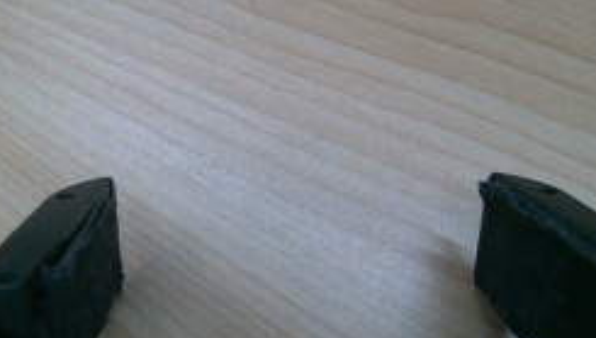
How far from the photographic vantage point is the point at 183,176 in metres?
0.13

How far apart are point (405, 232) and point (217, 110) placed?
5.5 centimetres

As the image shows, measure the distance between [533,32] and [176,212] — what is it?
111mm

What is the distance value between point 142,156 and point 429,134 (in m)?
0.07

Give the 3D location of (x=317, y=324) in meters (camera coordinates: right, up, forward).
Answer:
(0.004, -0.033, 0.113)

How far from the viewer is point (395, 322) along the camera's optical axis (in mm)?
115

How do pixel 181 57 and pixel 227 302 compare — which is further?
pixel 181 57

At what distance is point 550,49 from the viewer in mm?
152

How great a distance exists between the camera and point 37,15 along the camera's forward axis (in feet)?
0.48

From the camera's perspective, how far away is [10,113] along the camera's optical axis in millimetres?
130

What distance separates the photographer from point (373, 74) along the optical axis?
0.14m

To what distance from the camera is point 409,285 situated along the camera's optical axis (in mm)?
119

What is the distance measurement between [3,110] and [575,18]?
159mm

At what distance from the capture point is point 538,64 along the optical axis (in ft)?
0.49

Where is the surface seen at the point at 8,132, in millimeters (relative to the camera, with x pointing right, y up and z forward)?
(-73, 9, 128)

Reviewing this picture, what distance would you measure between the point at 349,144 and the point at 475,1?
6.2cm

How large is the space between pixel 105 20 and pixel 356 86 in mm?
73

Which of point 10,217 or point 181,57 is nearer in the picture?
point 10,217

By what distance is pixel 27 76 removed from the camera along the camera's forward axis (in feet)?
0.45

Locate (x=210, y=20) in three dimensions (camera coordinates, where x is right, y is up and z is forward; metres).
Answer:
(-0.025, 0.042, 0.148)
